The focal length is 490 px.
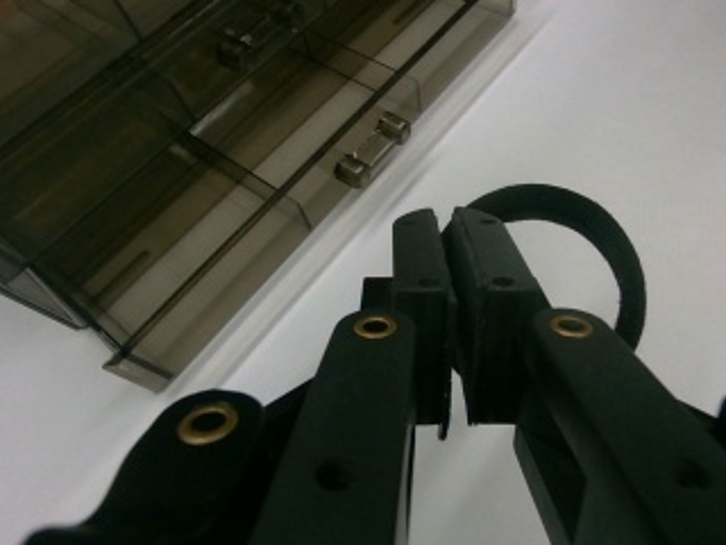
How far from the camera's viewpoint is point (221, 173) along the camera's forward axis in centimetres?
21.9

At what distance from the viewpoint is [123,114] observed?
0.542ft

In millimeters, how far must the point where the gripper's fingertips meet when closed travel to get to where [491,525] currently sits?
81

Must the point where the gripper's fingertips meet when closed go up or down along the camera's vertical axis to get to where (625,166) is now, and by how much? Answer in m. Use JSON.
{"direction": "up", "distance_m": 0.044}

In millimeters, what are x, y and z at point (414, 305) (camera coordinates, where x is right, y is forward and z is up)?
(9, 81, -5)

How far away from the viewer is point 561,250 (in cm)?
17.6

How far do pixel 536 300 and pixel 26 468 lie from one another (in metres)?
0.183

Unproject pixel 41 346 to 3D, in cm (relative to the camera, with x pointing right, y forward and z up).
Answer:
(-12.1, 19.8, -2.8)

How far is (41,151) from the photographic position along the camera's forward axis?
15.3 centimetres

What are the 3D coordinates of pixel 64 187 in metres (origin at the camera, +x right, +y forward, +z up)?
(-0.094, 0.165, 0.027)

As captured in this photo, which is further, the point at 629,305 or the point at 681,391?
the point at 681,391

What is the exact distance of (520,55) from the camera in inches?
8.88

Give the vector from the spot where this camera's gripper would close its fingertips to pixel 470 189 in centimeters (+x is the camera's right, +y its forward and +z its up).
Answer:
(2.3, 8.6, 3.6)

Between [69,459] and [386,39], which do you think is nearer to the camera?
[69,459]

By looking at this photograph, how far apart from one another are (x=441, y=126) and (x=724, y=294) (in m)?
0.128

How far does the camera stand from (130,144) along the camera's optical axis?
0.173 metres

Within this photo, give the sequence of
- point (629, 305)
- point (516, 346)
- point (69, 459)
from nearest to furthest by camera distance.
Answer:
point (516, 346) → point (629, 305) → point (69, 459)

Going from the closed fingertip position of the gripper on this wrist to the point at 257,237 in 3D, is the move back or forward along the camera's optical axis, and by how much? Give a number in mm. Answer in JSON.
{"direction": "forward", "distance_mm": 61}

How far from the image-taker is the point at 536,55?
224mm

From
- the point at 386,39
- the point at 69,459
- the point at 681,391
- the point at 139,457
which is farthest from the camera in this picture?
the point at 386,39

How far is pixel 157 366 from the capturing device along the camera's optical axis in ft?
0.555

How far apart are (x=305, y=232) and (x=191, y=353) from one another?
0.060 meters

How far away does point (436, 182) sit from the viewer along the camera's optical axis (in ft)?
0.658

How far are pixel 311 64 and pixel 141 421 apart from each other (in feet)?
0.566

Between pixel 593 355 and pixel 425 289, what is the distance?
1.08 inches

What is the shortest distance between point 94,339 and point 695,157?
0.244 m

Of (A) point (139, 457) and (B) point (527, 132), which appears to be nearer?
(A) point (139, 457)
